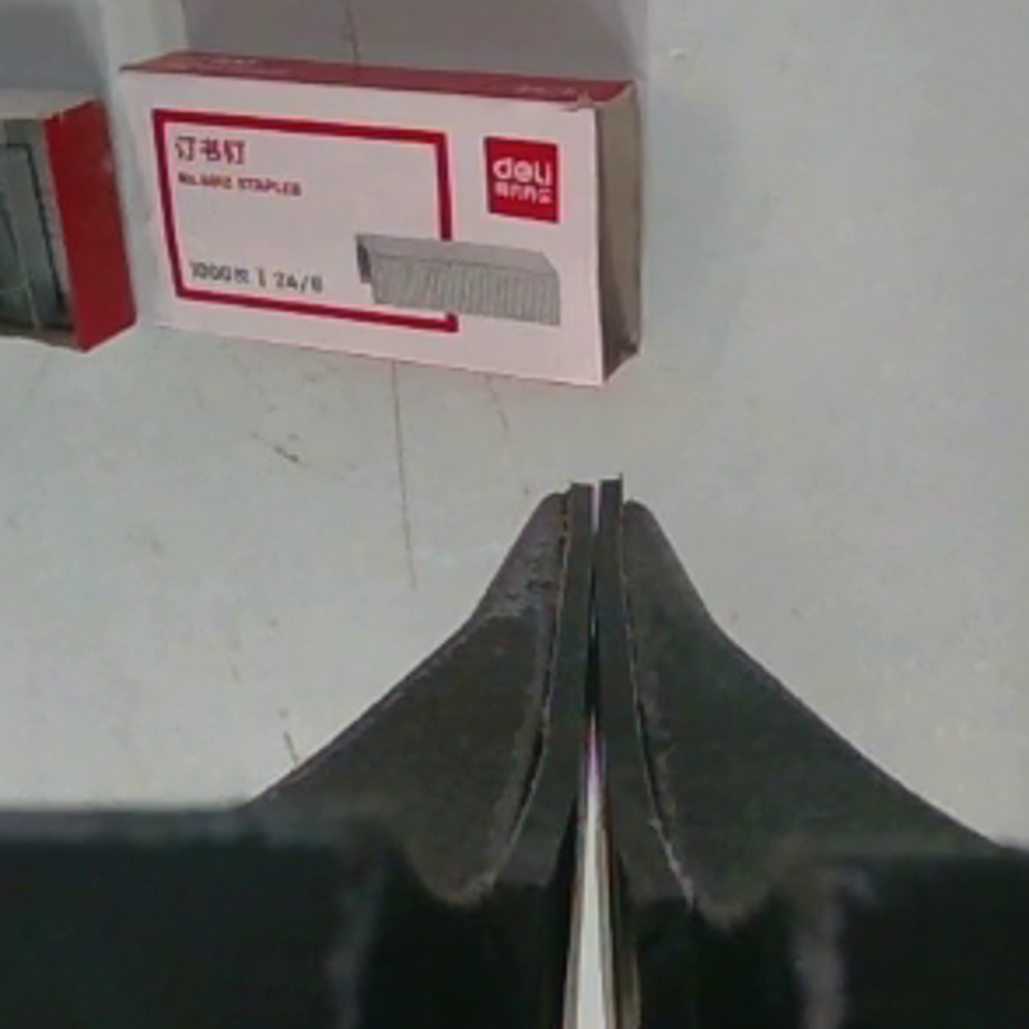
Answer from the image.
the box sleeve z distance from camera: 19.3 cm
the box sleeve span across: 3.8 cm
